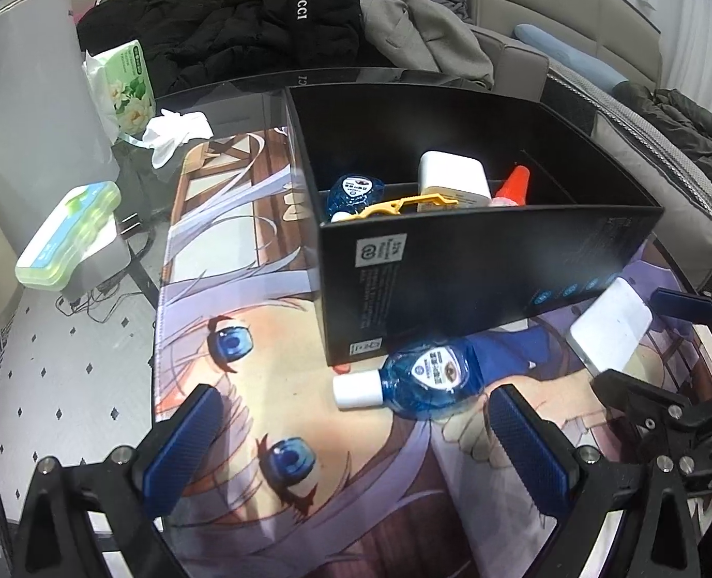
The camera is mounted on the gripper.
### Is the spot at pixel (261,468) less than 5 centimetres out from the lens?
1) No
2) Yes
1)

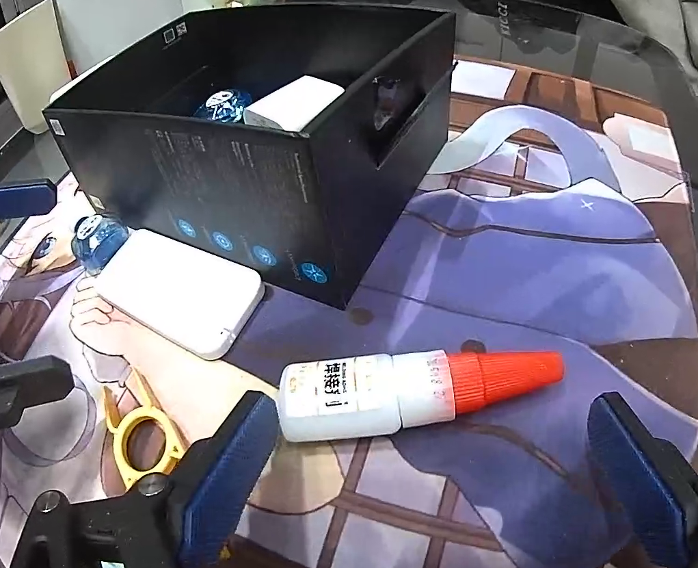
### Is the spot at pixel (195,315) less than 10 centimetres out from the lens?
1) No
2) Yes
1)

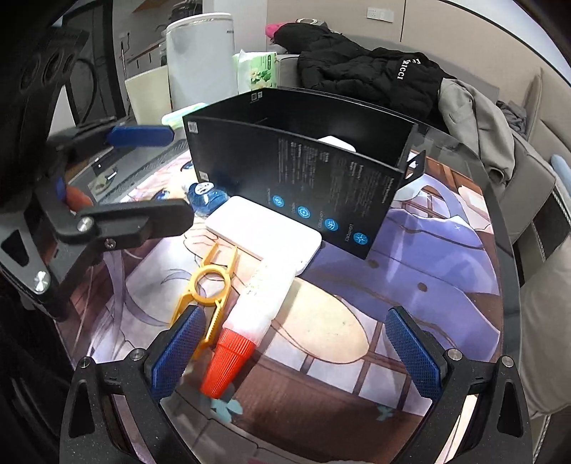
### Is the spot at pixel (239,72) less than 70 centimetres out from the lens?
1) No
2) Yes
2)

